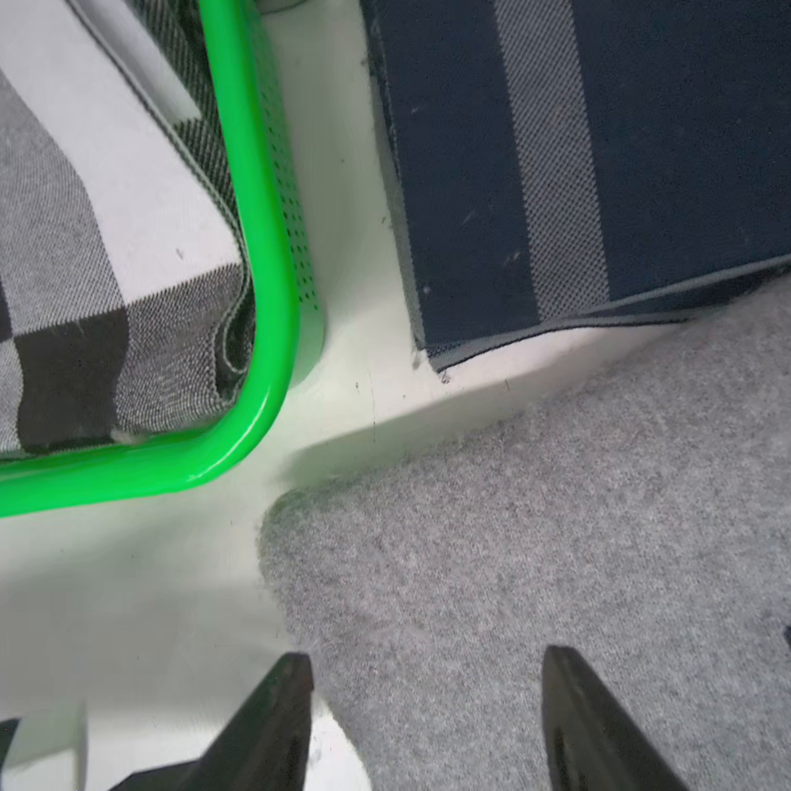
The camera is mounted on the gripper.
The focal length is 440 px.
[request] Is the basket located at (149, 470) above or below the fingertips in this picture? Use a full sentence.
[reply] The basket located at (149, 470) appears above the fingertips in the picture.
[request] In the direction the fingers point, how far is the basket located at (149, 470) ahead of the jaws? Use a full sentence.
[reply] The forward distance from the fingertips along the gripper's pointing direction to the basket located at (149, 470) is 7.3 cm.
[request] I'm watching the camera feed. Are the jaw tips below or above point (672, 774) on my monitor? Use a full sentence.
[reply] The jaw tips appear above point (672, 774) in the 2D image.
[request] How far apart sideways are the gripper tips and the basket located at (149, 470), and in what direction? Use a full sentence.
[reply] The sideways correction needed to align the end effector with the basket located at (149, 470) is 8.8 cm to the left.
